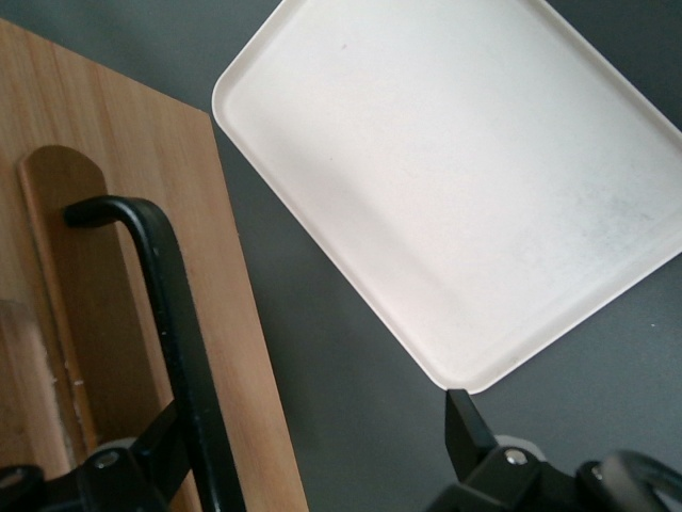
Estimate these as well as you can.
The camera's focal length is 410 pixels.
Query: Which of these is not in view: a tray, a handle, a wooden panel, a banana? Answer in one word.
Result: Banana
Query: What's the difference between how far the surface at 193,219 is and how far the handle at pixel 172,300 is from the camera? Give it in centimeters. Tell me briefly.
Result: Around 9.2 centimetres deeper.
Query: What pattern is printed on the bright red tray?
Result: The tray is plain white, not red.
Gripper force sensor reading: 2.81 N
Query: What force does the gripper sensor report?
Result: 2.81 N
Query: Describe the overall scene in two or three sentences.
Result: A pale, shallow tray with rounded corners rests on a dark grey surface. To the left is a light wooden object with a black bar handle mounted on a browner wooden strip. Black gripper parts show along the bottom edge.
